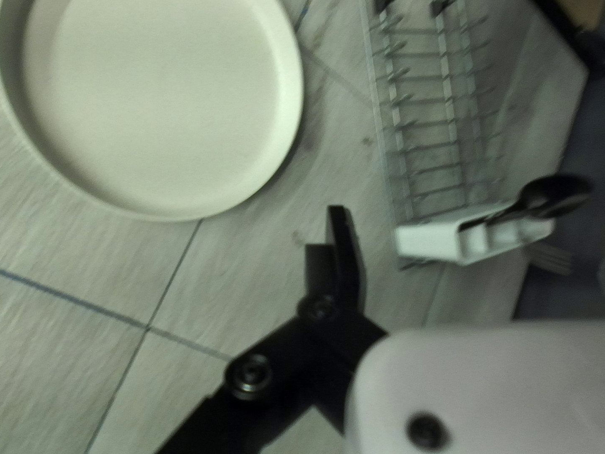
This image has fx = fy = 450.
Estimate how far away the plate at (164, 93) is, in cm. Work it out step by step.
Actual span ~ 23.8 cm
Edges: (11, 110), (301, 110)
Span in pixels = 301 - 11 = 290 px
Distance = focal length * actual span / span in pixels = 450 * 23.8 / 290 = 36.9 cm
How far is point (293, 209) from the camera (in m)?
0.459
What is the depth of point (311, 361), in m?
0.103
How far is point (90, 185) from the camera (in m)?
0.358
